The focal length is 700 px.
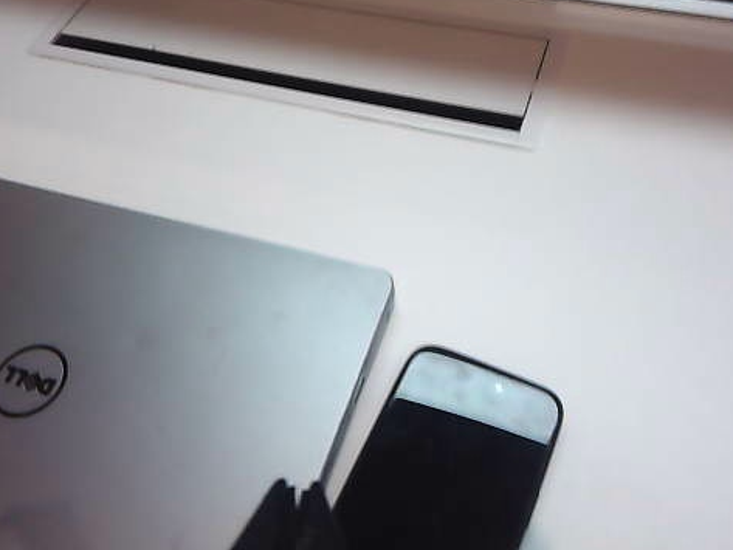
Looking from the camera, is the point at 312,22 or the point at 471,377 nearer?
the point at 471,377

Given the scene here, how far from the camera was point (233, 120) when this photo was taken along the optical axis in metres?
0.48

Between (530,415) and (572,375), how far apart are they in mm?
35

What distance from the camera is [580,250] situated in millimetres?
401

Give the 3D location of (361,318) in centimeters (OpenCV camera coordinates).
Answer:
(-0.2, 2.2, 36.7)

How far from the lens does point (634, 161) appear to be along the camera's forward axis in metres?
0.43

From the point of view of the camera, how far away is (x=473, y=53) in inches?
19.58

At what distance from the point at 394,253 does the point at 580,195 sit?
0.386 feet

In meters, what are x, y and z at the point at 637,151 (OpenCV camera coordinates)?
(0.169, -0.077, 0.436)

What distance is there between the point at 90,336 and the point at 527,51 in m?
0.34

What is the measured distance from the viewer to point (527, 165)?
0.44m

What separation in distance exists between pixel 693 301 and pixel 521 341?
0.09m

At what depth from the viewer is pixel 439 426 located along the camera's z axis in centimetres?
34.3

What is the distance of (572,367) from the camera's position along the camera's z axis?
36.3 cm

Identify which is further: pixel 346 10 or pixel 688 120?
pixel 346 10

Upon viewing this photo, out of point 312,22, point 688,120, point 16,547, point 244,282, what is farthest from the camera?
point 312,22

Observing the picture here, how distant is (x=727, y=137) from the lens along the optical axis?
17.12 inches
